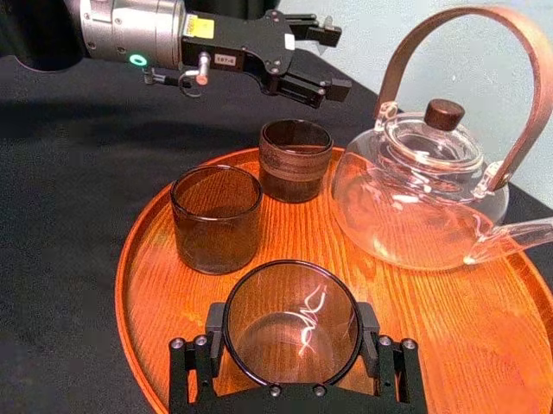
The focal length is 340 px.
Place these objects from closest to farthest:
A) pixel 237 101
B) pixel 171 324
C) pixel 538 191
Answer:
pixel 171 324, pixel 538 191, pixel 237 101

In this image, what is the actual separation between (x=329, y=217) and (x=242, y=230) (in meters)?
0.114

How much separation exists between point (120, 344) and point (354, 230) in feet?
0.636

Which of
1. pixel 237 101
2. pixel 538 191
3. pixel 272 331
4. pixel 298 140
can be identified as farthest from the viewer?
pixel 237 101

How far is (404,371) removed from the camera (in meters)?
0.144

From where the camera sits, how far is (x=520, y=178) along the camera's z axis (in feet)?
1.371

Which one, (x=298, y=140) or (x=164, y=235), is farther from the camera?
(x=298, y=140)

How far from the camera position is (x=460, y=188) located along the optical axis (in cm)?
24.7

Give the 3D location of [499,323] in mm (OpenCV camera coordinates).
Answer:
(165, 84, 252)

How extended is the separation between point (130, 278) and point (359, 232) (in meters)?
0.185

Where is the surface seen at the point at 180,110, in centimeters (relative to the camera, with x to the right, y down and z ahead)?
(-14.2, -14.7, 49.1)

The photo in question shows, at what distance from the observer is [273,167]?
32.0 centimetres

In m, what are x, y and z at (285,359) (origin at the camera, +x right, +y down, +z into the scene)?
(0.004, 0.082, 0.189)

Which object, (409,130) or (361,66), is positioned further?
(361,66)

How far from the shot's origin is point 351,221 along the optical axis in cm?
28.8

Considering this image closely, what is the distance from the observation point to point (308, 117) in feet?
1.693

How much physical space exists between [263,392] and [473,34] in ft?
1.644

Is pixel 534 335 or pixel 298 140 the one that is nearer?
pixel 534 335

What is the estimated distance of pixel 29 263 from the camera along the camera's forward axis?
0.856 ft

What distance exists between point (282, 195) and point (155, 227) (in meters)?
0.121

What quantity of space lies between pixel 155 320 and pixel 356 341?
5.43 inches

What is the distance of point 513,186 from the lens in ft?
1.353

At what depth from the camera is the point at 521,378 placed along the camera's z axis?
0.221 metres
